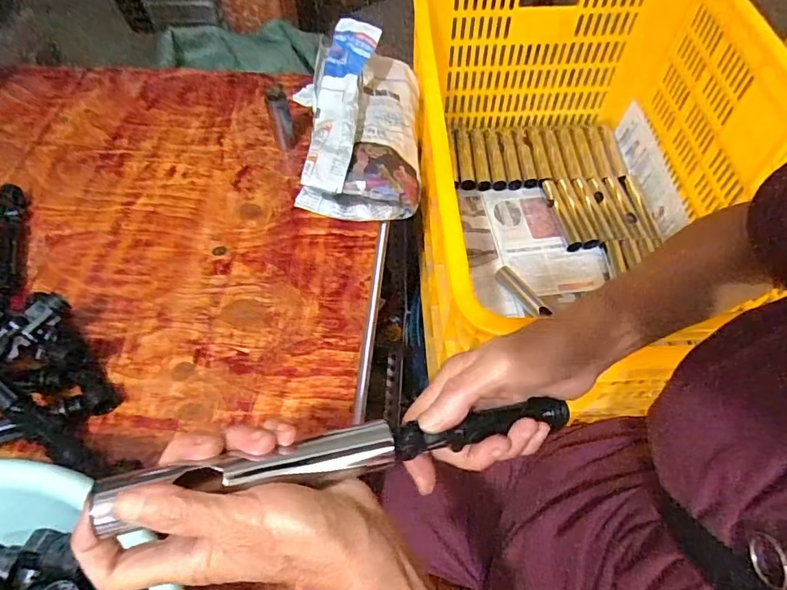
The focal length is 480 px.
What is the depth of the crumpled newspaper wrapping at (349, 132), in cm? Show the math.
Endpoints: (357, 19), (357, 221)
Physical size ≈ 23.2 cm
Size in the image = 221 - 19 = 202 px
Distance from the camera = focal length · physical size / size in the image = 480 · 23.2 / 202 = 55.1 cm
